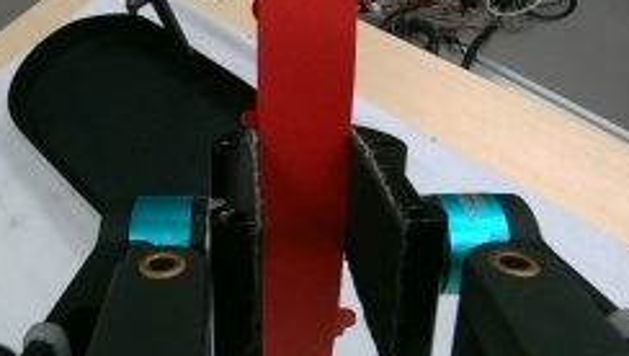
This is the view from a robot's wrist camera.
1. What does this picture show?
It shows a close-up of a black and teal robotic gripper with a flat red object between its jaws, above a white work surface.
2. Which is further off, the red strap at [300, 143] or the point at [179, 81]?
I'd go with the point at [179, 81].
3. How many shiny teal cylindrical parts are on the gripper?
There are two shiny teal cylindrical parts, one on each side.
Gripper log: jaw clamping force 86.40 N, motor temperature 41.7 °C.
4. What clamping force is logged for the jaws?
The logged jaw clamping force is 86.40 N.
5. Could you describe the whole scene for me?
A black gripper with teal fittings has its two padded jaws on either side of a flat red object standing upright. Behind it, a black tray-like object with a rounded end rests on a white surface with a light wood-coloured area around it. A tangle of cables is visible on the grey area at the top right.
